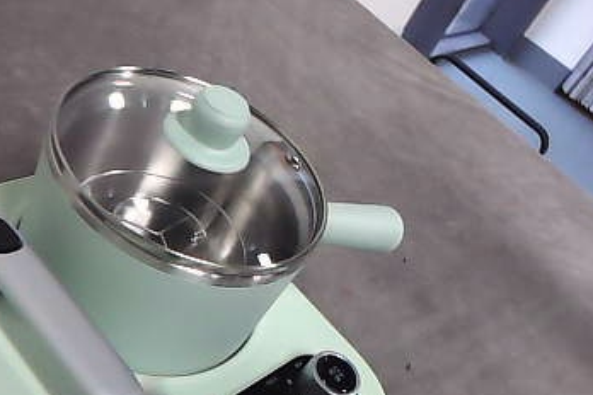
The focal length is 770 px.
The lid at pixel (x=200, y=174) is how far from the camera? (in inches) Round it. 17 in
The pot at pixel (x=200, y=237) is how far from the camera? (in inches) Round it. 17 in
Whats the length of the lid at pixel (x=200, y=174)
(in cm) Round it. 15 cm
